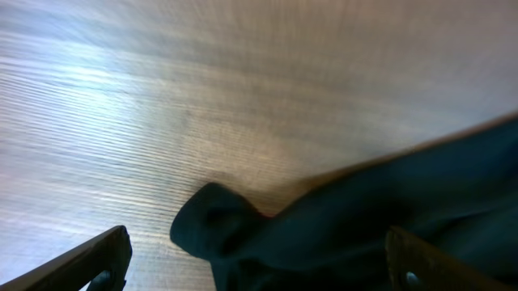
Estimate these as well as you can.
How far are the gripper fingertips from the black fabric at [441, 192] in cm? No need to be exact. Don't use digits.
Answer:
Nineteen centimetres.
